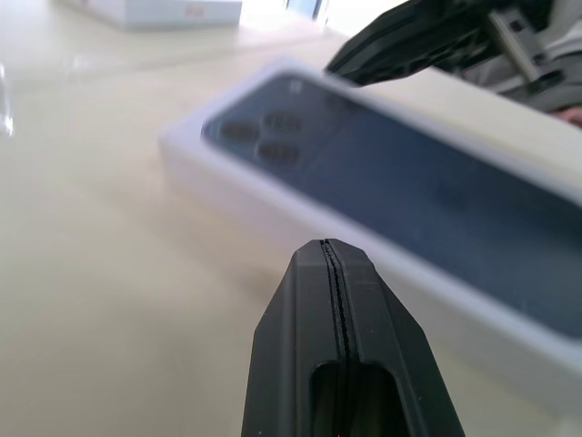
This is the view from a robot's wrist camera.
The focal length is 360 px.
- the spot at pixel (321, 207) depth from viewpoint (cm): 11.3
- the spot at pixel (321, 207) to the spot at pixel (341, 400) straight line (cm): 6.4
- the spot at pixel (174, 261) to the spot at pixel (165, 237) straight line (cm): 1.2
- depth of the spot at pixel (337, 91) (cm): 16.7
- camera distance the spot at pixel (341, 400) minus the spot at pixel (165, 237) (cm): -6.8
